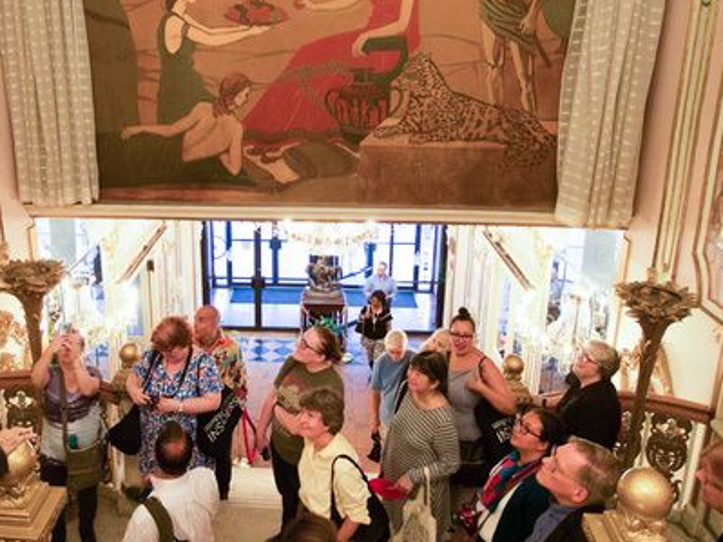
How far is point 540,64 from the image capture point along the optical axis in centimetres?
642

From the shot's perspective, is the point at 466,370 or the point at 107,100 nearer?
the point at 466,370

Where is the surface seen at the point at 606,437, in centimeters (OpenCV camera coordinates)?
(132, 90, 410)

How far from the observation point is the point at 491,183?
6789 millimetres

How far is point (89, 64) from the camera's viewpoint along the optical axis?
616 cm

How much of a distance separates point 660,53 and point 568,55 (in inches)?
28.9

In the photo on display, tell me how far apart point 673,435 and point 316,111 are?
390 centimetres

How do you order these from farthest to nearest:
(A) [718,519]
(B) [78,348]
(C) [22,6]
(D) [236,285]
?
1. (D) [236,285]
2. (C) [22,6]
3. (A) [718,519]
4. (B) [78,348]

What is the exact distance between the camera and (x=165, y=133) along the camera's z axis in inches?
255

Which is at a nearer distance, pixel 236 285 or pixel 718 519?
pixel 718 519

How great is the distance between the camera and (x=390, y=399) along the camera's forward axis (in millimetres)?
5012

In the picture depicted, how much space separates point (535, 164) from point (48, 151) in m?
4.51

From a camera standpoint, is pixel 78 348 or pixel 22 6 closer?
pixel 78 348

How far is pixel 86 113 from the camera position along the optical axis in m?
6.20

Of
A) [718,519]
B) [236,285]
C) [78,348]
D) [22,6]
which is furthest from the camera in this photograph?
[236,285]

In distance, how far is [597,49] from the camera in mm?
6104

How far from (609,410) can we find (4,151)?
5428mm

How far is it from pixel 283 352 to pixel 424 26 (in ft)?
24.7

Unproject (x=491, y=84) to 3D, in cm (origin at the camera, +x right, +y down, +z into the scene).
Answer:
(117, -171, 648)

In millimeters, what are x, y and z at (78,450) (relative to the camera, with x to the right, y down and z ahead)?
(-1725, 1084, 4242)

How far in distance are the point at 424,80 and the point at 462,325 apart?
2.76 meters

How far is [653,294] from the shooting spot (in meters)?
4.38

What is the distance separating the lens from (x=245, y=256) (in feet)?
47.3
